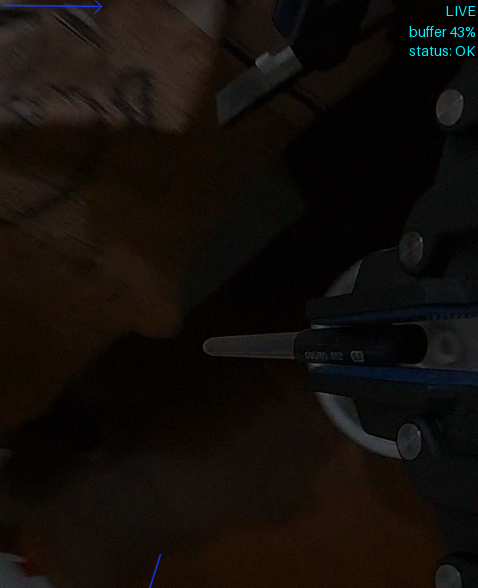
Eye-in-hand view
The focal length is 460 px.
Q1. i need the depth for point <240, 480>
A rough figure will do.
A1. about 0.56m

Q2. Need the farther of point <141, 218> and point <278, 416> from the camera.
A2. point <278, 416>

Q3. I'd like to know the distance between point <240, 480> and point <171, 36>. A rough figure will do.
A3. about 0.51m

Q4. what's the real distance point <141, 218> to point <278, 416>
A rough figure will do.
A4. about 0.36m

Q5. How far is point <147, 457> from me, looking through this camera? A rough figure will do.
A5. about 0.61m

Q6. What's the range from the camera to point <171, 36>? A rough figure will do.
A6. about 0.26m

